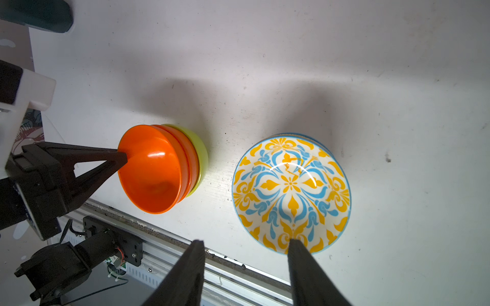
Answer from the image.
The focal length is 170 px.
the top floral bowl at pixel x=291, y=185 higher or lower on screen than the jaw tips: Higher
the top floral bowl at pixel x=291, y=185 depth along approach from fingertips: 5 in
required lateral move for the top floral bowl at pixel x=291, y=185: Right
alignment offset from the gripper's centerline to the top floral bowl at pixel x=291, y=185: 2 in to the right and 2 in down
